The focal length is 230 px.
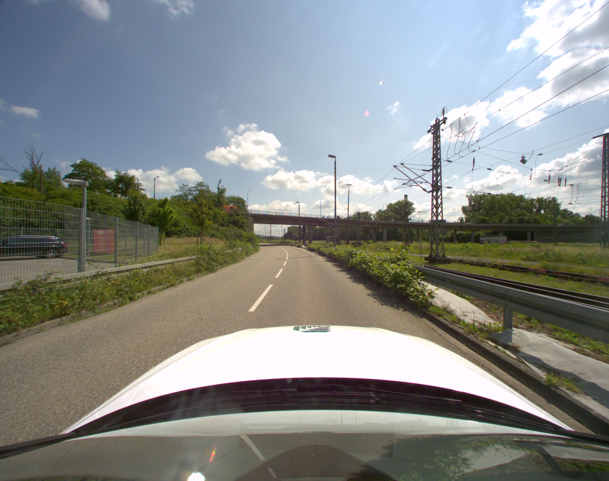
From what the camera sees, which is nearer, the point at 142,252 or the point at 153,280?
the point at 153,280

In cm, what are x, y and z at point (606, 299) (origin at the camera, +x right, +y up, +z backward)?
(846, -170, -647)

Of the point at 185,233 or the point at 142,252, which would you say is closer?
the point at 142,252

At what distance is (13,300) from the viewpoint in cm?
375

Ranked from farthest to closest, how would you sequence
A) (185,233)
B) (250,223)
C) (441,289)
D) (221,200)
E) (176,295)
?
(221,200) → (250,223) → (185,233) → (176,295) → (441,289)

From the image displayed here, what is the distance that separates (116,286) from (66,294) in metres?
1.24

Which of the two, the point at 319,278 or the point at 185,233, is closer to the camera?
the point at 319,278

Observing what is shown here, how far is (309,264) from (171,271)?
7742mm

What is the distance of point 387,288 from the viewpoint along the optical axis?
658 cm

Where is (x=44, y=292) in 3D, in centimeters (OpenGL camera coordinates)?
(-522, -105, -451)

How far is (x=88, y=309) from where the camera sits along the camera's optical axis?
4.70 metres

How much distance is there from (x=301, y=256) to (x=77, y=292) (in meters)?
17.1

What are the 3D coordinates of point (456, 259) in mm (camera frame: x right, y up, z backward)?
(13496, -1860, -20820)

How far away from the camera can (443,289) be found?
5.69 m

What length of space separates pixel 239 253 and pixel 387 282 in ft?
42.5

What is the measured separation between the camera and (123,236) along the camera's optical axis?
375 inches

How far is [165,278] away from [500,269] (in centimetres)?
1792

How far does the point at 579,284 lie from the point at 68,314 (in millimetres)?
15925

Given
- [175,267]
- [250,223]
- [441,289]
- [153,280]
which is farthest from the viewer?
[250,223]

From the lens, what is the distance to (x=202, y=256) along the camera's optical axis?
11.1m

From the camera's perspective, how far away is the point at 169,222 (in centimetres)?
2261

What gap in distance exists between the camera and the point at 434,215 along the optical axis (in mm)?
17650

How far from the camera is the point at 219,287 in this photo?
24.8 feet
